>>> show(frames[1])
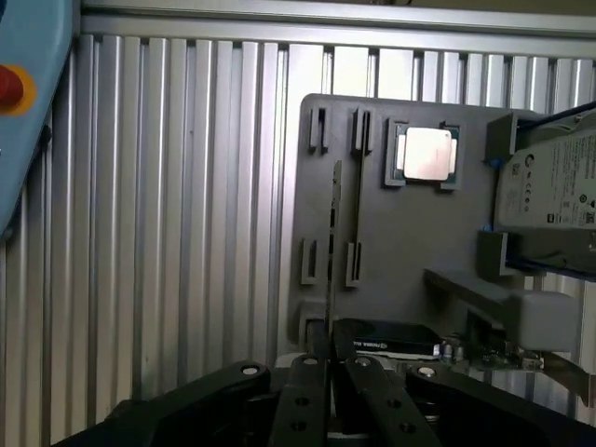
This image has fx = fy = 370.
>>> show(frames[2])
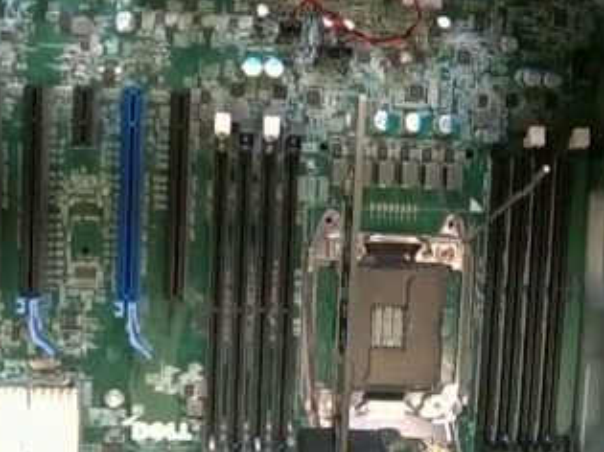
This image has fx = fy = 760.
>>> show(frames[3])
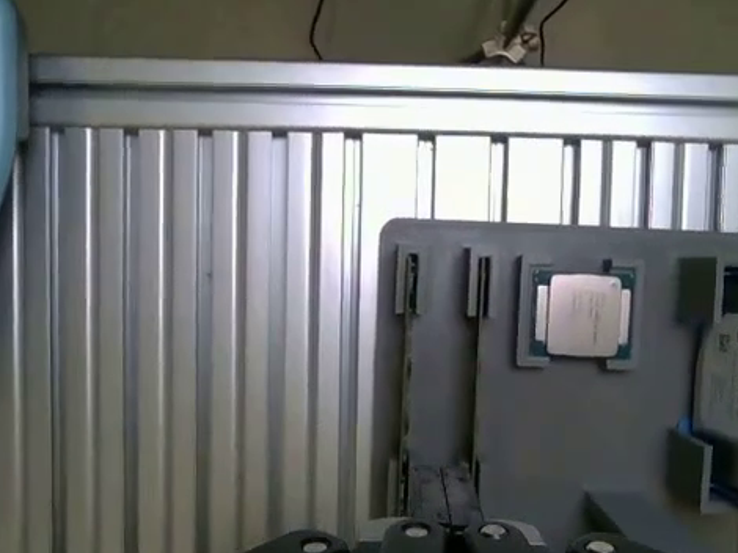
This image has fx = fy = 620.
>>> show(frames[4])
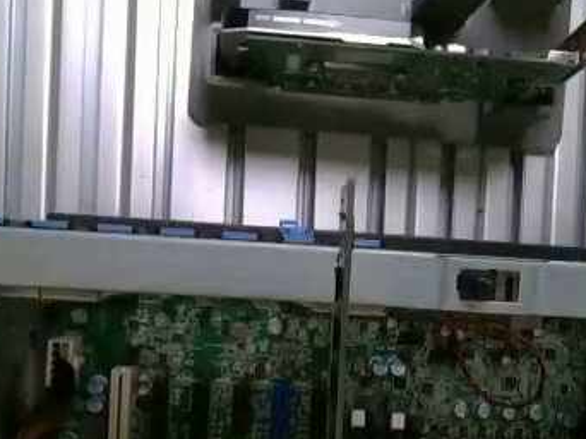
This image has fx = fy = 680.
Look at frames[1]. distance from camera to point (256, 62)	0.318 m
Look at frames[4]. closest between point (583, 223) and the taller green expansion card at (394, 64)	The taller green expansion card at (394, 64)
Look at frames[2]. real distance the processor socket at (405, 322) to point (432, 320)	0.013 m
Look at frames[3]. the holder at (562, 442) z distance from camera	0.326 m
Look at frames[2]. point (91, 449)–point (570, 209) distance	0.244 m
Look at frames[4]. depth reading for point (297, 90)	0.358 m
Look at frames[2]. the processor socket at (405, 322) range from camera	0.346 m
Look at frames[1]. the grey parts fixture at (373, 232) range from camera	0.314 m
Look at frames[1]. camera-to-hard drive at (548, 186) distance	0.248 m
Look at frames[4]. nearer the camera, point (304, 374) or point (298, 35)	Point (298, 35)
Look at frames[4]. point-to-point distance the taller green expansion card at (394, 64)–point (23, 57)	0.196 m
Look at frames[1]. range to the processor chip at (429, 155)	0.300 m
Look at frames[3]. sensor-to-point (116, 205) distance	0.341 m
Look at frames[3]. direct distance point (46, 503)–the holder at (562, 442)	0.286 m
